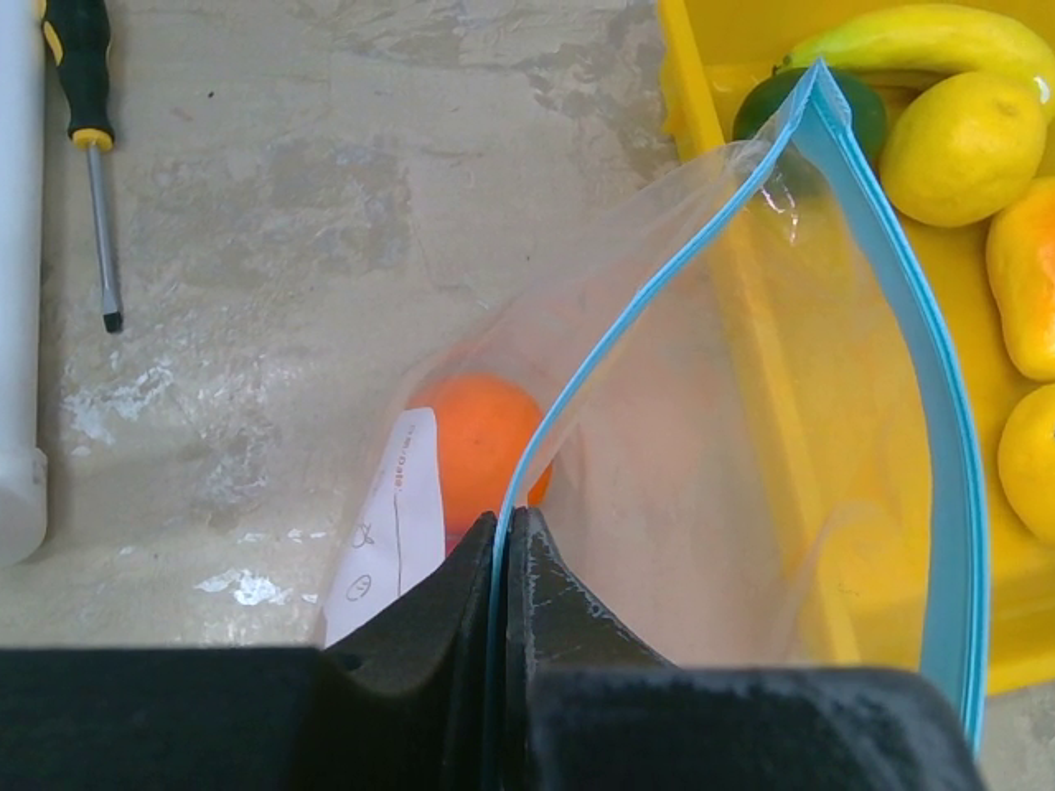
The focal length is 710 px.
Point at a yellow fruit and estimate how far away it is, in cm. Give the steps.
Location: (963, 149)
Edge pixels: (928, 90), (999, 208)
Size in the image = √((999 - 928)² + (208 - 90)²) = 138 px
Physical size ≈ 7.3 cm
Distance from the camera = focal length × physical size / size in the image = 710 × 7.3 / 138 = 37.6 cm
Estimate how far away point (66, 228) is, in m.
0.353
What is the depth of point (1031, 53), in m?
0.371
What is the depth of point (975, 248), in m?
0.411
